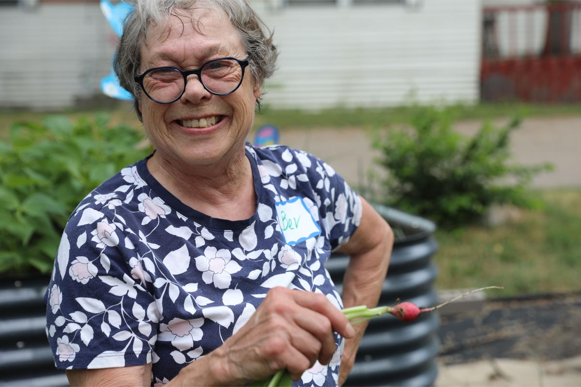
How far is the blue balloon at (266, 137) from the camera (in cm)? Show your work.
Opposite edges: (254, 136), (279, 136)
Real size ≈ 11.9 cm
Size in pixels = 279 - 254 = 25 px
Focal length ≈ 690 px
Distance = focal length * real size / size in pixels = 690 * 11.9 / 25 = 328.4 cm
